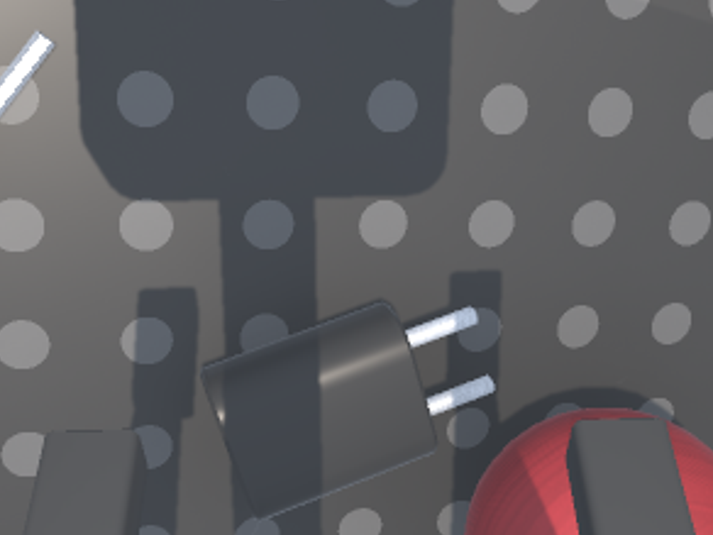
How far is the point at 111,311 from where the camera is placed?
0.237 meters

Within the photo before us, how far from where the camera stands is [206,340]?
0.804ft

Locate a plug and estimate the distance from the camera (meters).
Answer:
(330, 406), 0.233 meters

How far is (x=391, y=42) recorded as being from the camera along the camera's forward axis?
0.773 ft

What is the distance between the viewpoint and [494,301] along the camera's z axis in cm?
26.2

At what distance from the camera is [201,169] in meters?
0.233
